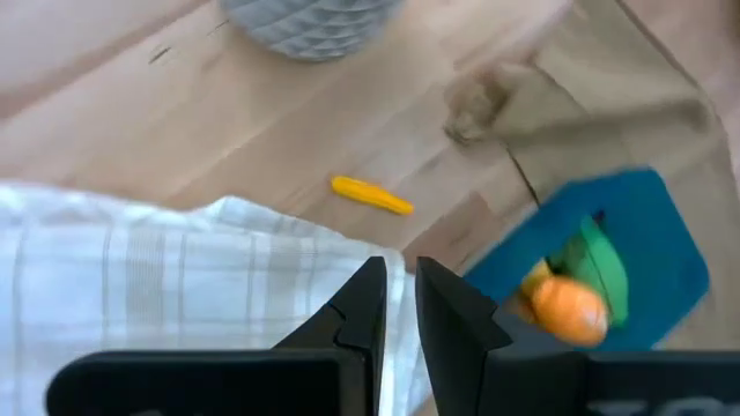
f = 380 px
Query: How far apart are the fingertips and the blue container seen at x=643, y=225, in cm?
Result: 29.2
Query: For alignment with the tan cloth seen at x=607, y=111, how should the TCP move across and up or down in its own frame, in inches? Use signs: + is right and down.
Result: 7.9, -1.0
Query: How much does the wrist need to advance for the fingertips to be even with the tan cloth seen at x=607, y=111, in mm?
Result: 251
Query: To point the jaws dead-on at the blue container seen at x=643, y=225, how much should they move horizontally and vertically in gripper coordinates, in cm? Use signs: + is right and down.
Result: 21.4, 6.1
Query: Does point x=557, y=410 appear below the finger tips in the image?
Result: yes
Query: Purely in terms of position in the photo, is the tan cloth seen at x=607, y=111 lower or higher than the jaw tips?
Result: higher
